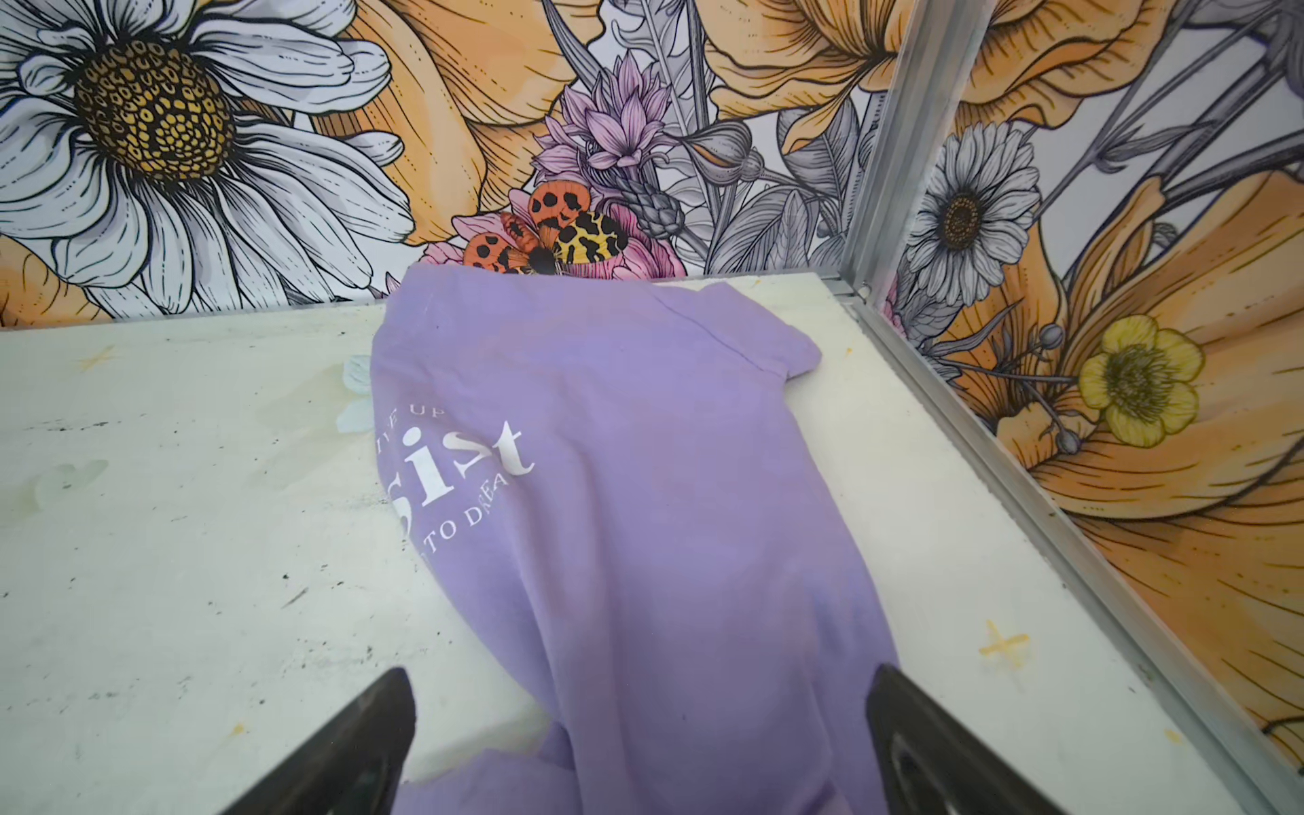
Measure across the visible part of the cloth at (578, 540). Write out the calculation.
Physical span ~ 20.1 cm
Edges: (411, 540), (853, 540)
Span in the image = 853 - 411 = 442 px
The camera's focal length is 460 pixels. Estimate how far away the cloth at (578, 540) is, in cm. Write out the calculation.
Depth = focal length * physical span / span in the image = 460 * 20.1 / 442 = 20.9 cm
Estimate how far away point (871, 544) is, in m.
0.225
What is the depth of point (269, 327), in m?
0.368
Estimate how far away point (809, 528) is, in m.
0.207
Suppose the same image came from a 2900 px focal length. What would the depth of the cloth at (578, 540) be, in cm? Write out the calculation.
Depth = focal length * physical span / span in the image = 2900 * 20.1 / 442 = 131.9 cm
